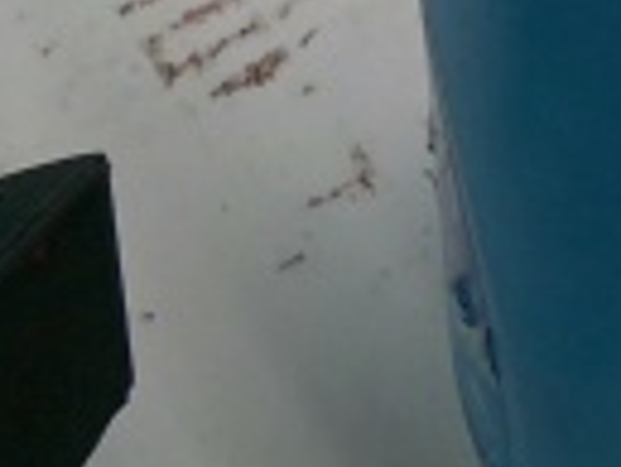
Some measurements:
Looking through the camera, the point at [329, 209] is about 194 mm away.
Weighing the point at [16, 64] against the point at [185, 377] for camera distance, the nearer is the point at [185, 377].
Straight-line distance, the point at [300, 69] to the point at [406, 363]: 68 mm.
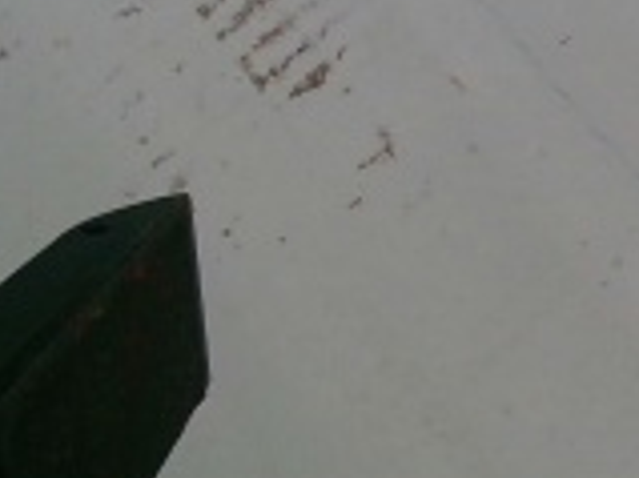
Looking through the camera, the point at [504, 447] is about 264 mm away.
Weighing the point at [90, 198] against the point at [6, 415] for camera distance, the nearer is the point at [6, 415].
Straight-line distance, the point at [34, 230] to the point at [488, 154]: 147 mm.
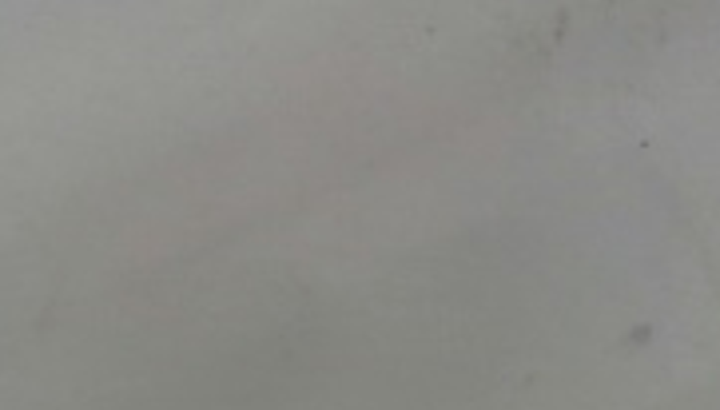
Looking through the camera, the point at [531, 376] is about 228 mm away.
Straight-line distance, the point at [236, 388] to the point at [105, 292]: 43 mm.
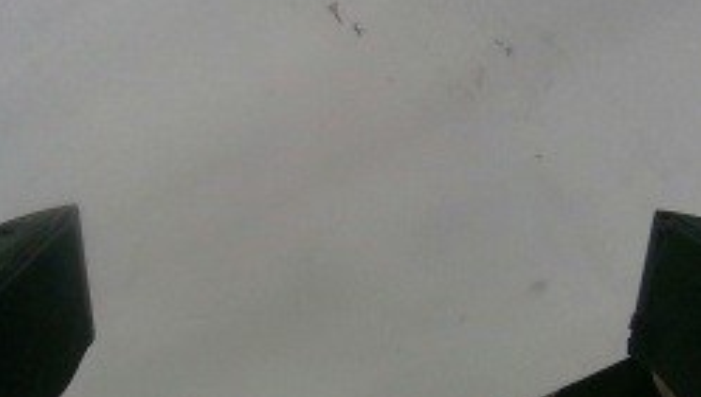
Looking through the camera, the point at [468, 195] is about 226 mm away.
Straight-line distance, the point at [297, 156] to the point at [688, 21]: 142 mm.
